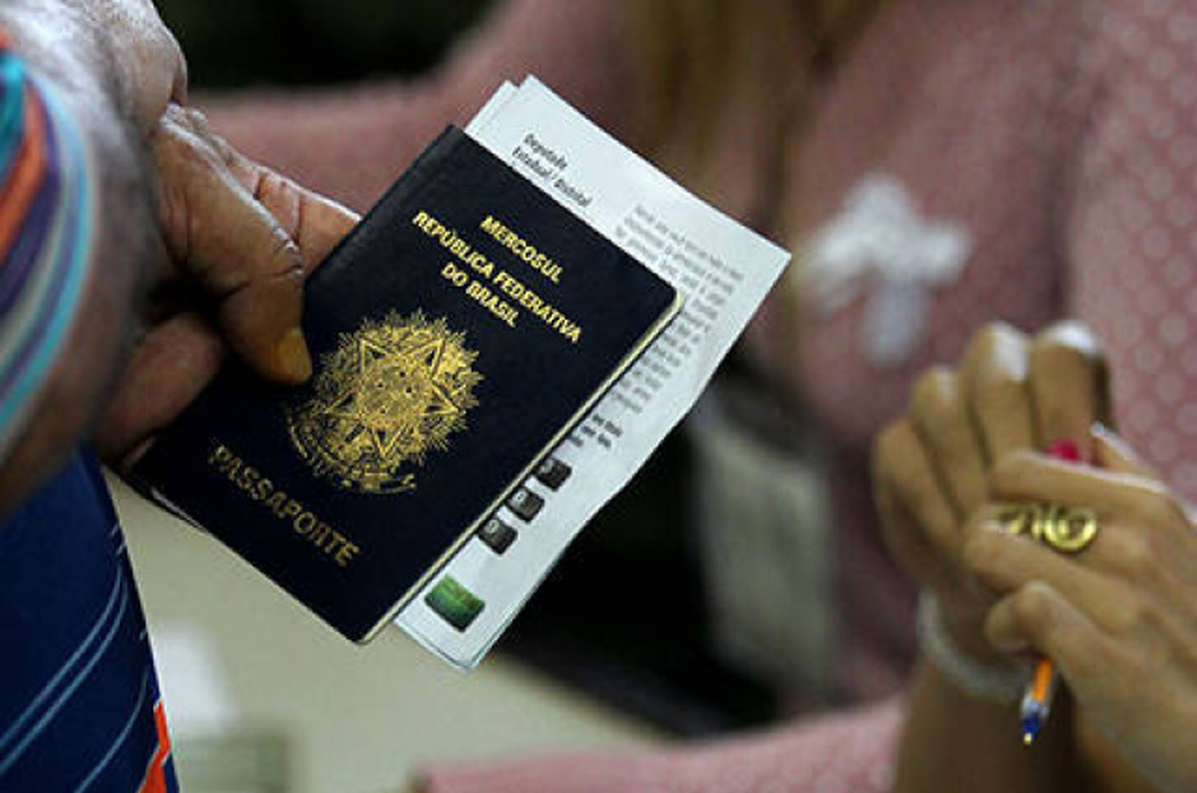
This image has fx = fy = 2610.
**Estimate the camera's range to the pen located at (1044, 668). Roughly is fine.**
From where the picture was taken, the pen located at (1044, 668) is about 90 centimetres away.

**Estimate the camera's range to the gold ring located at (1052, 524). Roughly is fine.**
From where the picture was taken, the gold ring located at (1052, 524) is about 90 centimetres away.

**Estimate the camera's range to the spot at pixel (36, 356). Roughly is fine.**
From where the picture was taken, the spot at pixel (36, 356) is about 55 centimetres away.

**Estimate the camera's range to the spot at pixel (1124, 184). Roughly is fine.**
From where the picture was taken, the spot at pixel (1124, 184) is about 121 centimetres away.

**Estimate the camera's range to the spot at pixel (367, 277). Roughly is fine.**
From where the picture was taken, the spot at pixel (367, 277) is about 71 centimetres away.

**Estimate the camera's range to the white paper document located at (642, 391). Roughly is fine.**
From where the picture was taken, the white paper document located at (642, 391) is about 70 centimetres away.

